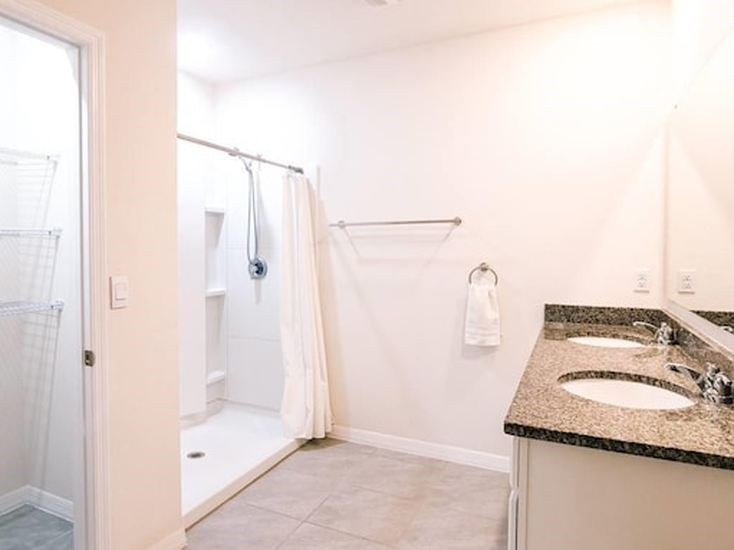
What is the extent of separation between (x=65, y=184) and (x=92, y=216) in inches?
31.1

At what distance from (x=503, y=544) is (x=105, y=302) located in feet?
6.20

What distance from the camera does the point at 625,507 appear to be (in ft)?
3.43

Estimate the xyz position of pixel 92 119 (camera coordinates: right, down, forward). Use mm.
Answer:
(-937, -529, 1546)

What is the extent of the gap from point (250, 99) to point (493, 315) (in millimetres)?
2271

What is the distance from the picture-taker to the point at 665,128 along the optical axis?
92.6 inches

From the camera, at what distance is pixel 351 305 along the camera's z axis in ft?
10.1

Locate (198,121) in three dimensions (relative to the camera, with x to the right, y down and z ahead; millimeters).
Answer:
(-1229, -1122, 3336)

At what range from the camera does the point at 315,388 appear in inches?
118

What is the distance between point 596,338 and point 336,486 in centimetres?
153

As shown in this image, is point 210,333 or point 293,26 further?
point 210,333

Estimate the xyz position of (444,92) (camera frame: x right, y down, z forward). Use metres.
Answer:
(0.46, -1.09, 2.78)

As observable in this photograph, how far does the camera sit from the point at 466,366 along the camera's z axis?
2804 mm

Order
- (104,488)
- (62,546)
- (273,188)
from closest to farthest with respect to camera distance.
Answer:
(104,488)
(62,546)
(273,188)

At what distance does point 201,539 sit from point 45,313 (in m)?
1.29

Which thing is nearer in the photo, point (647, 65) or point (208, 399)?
point (647, 65)

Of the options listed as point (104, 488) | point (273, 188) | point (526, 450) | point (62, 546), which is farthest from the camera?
point (273, 188)

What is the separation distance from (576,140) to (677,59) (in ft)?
1.73

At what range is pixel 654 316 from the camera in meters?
2.38

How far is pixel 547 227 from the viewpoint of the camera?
102 inches

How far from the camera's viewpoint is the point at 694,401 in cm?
134

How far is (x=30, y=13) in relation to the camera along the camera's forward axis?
1361 mm

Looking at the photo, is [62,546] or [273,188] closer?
[62,546]
